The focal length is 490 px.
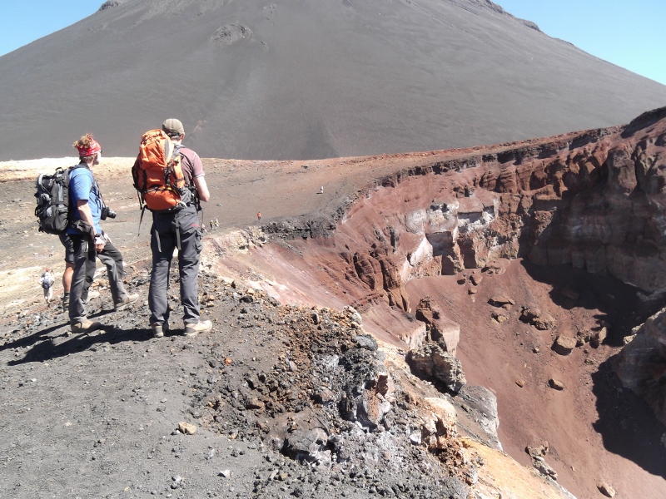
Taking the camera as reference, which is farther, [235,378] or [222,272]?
[222,272]

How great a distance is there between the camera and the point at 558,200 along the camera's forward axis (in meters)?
17.0

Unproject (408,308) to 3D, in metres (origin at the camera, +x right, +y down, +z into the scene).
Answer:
(2.14, 1.67, 14.01)

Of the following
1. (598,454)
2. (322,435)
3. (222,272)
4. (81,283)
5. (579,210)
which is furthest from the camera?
(579,210)

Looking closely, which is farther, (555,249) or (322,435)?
(555,249)

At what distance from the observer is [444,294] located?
16.1 metres

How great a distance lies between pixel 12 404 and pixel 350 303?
8256mm

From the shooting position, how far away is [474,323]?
51.7 feet

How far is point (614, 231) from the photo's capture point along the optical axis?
16297 mm

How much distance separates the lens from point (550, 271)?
57.4ft

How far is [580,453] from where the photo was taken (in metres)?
12.4

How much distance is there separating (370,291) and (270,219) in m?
3.10

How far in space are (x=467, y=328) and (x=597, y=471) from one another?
504 centimetres

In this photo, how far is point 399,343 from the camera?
36.7 feet

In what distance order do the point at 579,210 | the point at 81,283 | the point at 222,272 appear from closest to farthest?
the point at 81,283
the point at 222,272
the point at 579,210

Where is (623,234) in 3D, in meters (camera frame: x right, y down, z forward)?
(9.49, -0.50, 16.11)

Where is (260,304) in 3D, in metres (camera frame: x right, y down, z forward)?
(-0.79, 0.61, 5.44)

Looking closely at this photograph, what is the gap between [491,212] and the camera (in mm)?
17094

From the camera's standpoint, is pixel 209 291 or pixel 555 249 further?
pixel 555 249

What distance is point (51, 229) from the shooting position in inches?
183

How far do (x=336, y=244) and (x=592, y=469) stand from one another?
8.31 meters

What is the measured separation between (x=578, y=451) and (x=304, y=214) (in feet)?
30.0

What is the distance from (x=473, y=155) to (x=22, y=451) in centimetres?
1655
